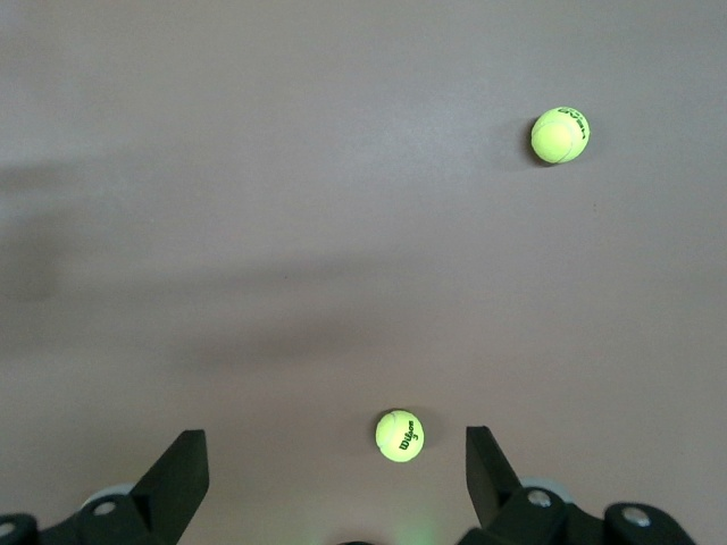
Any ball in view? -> Yes
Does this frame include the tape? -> No
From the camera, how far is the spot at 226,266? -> 61.4 centimeters
